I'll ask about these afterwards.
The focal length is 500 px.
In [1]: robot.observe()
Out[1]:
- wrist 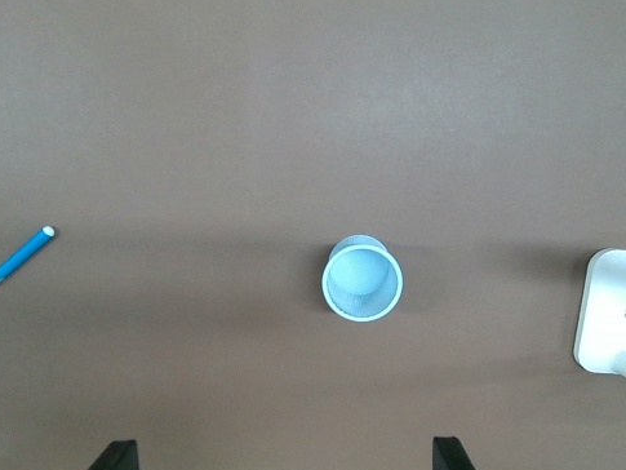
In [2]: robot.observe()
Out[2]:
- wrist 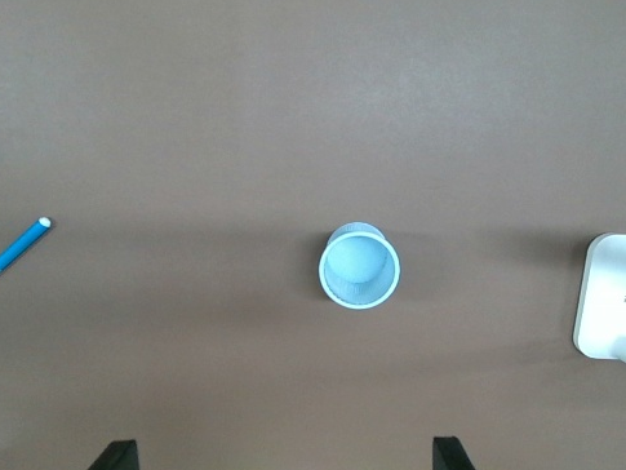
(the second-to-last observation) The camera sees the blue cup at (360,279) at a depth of 64.5 cm.
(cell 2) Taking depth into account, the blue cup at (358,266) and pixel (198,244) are 21.0 cm apart.
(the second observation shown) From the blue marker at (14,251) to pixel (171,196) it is 22.3 cm.
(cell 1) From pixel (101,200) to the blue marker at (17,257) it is 13.8 cm.
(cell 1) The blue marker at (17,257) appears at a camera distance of 65.9 cm.
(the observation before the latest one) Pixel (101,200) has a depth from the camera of 65.1 cm.
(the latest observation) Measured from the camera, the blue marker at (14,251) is 65.9 cm away.
